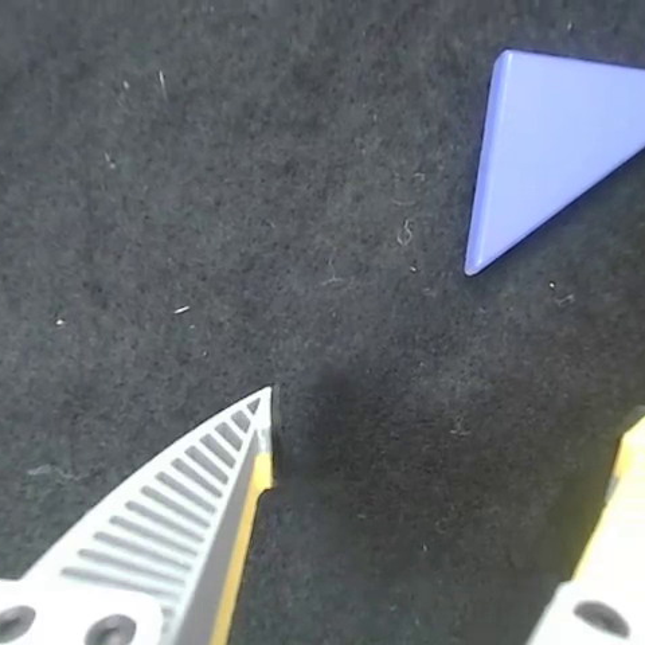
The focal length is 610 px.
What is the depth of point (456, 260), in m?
0.14
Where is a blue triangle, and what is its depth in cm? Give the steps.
Position in the image: (567, 120)
Opposite edges: (501, 55), (596, 182)
Size in pixels = √((596 − 501)² + (182 − 55)²) = 159 px
Real size ≈ 3.4 cm
Distance from the camera = focal length × real size / size in pixels = 610 × 3.4 / 159 = 13.0 cm
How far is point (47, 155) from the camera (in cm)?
13.8
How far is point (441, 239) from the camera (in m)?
0.14
